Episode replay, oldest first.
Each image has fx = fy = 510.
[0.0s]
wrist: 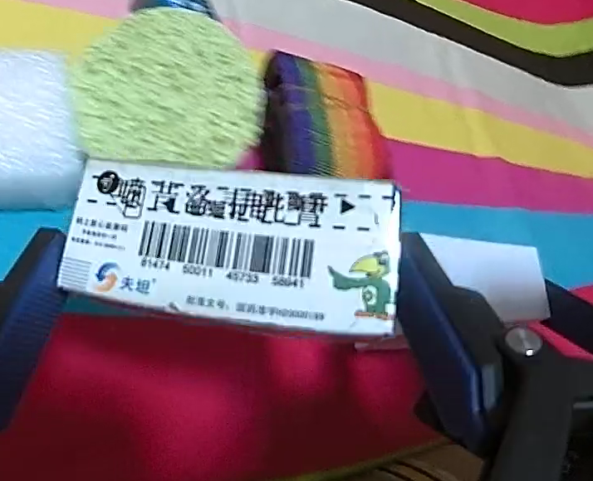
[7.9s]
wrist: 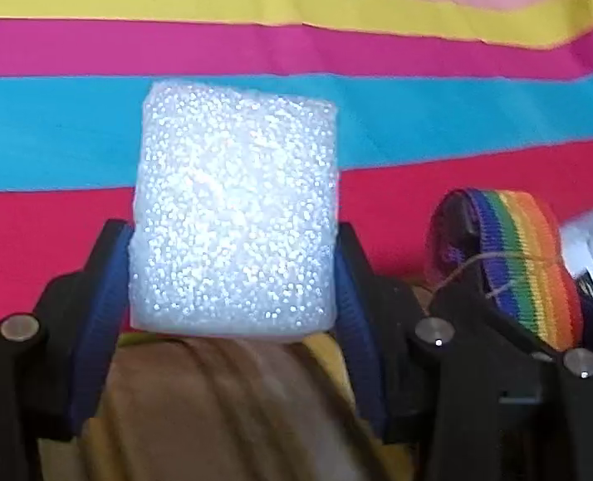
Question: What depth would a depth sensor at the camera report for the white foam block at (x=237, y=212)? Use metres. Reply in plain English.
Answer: The distance from the camera to the white foam block at (x=237, y=212) is 0.110 m.

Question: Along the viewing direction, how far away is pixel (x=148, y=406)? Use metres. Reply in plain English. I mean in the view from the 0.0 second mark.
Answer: The estimated depth of pixel (x=148, y=406) from the camera is 0.168 m.

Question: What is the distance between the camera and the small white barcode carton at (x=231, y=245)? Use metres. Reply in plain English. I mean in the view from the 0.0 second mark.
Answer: The range from the camera to the small white barcode carton at (x=231, y=245) is 0.107 m.

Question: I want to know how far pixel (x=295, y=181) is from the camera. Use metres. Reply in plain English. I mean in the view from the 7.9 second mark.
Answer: Pixel (x=295, y=181) is at a depth of 0.115 m.

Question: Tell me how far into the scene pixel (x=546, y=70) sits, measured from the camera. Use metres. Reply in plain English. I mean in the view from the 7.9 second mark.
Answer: Relative to the camera, pixel (x=546, y=70) sits at a depth of 0.421 m.

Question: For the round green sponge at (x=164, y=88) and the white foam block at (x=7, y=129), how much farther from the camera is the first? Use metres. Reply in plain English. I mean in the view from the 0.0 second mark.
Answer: The depth gap between the white foam block at (x=7, y=129) and the farther round green sponge at (x=164, y=88) is 0.036 m.

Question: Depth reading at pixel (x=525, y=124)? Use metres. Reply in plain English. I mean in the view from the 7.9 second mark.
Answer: From where the picture was taken, pixel (x=525, y=124) is about 0.366 m away.

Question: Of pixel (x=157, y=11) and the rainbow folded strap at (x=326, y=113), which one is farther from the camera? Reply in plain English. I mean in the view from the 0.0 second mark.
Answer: Ranking the rainbow folded strap at (x=326, y=113) and pixel (x=157, y=11) by depth, the farther comes out as the rainbow folded strap at (x=326, y=113).

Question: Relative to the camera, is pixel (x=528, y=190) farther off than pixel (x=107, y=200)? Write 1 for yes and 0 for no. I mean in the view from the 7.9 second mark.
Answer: 1

